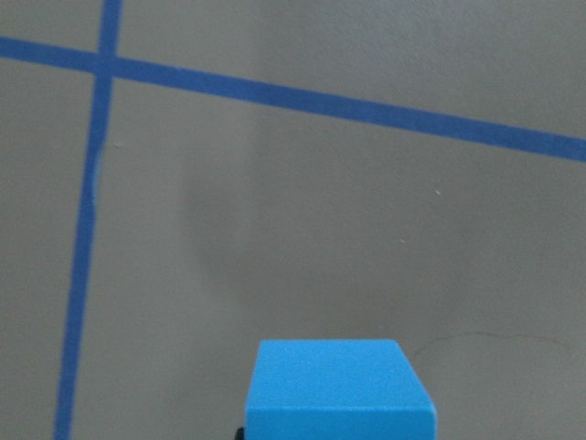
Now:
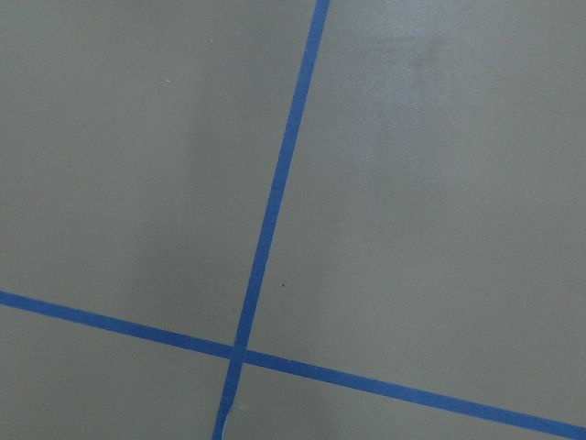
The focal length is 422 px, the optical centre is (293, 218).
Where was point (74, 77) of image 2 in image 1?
out of view
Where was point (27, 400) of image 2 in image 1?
out of view
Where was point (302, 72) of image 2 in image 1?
out of view
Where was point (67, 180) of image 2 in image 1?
out of view
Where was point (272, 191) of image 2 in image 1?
out of view
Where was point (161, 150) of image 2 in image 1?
out of view
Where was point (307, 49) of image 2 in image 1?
out of view
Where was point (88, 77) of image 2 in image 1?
out of view
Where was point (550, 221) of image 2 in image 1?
out of view
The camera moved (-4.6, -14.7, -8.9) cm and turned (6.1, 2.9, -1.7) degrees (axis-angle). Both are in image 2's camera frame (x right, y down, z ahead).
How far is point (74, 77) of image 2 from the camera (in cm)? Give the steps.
In image 1: out of view, so can't triangulate
Estimated depth ≈ 32.9 cm
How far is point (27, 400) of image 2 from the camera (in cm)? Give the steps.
In image 1: out of view, so can't triangulate
Estimated depth ≈ 32.0 cm
